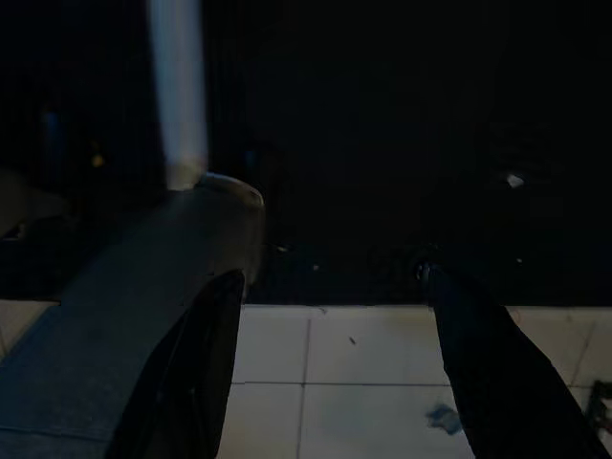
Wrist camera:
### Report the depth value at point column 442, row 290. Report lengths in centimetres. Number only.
9.6

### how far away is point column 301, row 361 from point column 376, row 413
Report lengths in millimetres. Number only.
206

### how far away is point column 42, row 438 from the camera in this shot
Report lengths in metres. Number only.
0.088

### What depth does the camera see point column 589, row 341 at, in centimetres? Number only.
80.8

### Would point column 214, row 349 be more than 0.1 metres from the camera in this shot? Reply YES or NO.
NO.

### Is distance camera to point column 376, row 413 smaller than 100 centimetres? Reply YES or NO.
YES.

